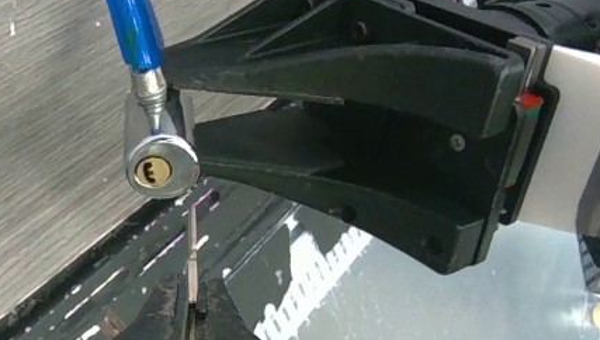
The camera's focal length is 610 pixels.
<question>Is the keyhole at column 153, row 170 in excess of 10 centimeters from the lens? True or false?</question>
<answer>true</answer>
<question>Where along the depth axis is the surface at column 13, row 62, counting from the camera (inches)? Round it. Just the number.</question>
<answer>11</answer>
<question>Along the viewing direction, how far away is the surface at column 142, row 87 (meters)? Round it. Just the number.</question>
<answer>0.19</answer>
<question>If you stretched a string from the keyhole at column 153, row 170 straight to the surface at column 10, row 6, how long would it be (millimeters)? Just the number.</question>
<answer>161</answer>
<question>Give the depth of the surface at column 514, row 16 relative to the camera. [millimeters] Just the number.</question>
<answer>241</answer>
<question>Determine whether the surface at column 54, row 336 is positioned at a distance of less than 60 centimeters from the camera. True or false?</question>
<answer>true</answer>
